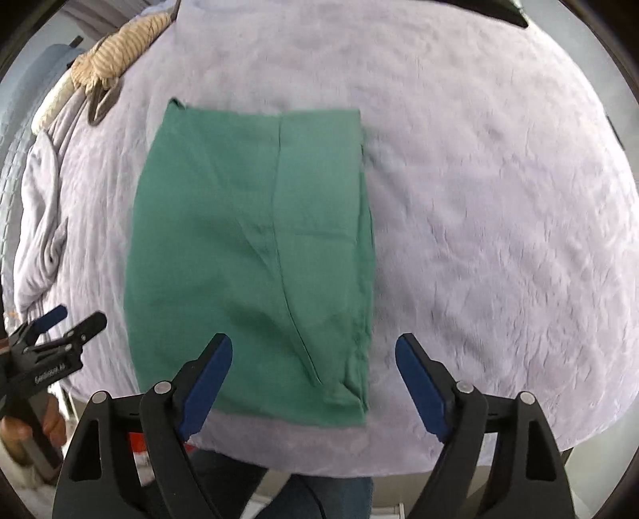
How far is the folded green garment at column 248, row 255 from where the picture was taken in meters?
0.181m.

What's the straight distance from the folded green garment at column 248, row 255 over to pixel column 335, row 267 in meters?
0.066m.

How far back from the lens is the plush lavender blanket at column 479, row 199 in meters?
0.186m.

Give the depth of pixel column 390, row 139 relative to the camera. Measure in meters.
0.208m.

What's the camera's distance to pixel column 354, row 143 in meters?
0.177m.

In this picture, how far from the camera is pixel column 200, row 313 in meters?
0.187m.

what is distance between pixel column 390, row 139 and the plush lavender blanket at column 479, row 199
Measure in meters.
0.104m.

